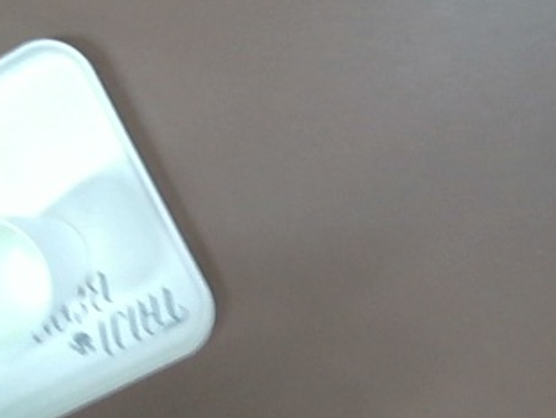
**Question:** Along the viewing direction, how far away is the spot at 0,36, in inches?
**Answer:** 17.7 inches

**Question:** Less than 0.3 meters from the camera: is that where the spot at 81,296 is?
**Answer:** no

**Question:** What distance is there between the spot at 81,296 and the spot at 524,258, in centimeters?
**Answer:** 28.5 centimeters

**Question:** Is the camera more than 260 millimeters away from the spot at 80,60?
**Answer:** yes

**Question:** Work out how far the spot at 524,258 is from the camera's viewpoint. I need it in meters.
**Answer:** 0.427 meters

